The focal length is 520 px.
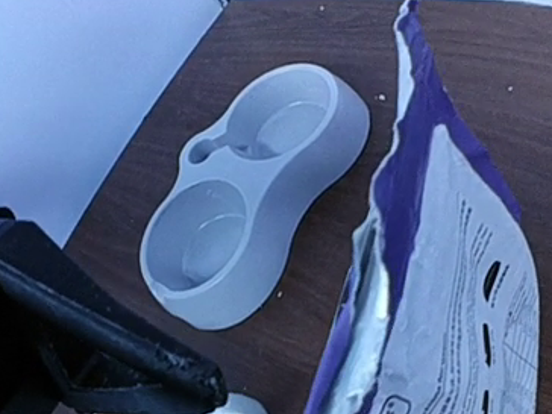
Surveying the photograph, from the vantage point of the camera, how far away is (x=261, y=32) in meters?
0.718

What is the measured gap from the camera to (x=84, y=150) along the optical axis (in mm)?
745

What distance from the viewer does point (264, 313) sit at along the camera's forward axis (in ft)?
1.556

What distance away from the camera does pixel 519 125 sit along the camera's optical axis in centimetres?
44.6

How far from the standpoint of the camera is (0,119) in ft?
2.075

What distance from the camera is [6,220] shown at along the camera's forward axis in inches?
5.60

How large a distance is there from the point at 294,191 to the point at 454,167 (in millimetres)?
326

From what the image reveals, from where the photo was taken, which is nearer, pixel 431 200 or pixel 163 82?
pixel 431 200

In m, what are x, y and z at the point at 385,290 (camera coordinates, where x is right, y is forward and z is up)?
(0.021, 0.098, -0.016)

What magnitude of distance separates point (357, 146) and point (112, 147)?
43.3 cm

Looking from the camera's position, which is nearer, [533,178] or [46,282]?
[46,282]

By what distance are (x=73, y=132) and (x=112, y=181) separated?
0.347ft

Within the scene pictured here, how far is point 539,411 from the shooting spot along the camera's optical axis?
1.040ft

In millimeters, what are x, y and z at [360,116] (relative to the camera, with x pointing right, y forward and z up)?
(86, 520, 94)

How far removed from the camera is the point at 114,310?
0.123 m

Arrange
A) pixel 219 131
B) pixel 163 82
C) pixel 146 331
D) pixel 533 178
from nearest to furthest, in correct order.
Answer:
pixel 146 331 → pixel 533 178 → pixel 219 131 → pixel 163 82

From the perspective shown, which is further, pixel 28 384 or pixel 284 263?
pixel 284 263

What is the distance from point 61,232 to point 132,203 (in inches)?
6.70

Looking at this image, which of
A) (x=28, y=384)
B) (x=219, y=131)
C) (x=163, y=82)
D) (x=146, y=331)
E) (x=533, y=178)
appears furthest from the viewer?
(x=163, y=82)

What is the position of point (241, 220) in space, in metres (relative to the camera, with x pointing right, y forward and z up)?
(-0.036, 0.538, -0.014)

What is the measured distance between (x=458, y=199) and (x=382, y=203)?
81 mm

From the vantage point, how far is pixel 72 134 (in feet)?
2.368

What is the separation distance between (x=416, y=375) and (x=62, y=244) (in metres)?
0.712
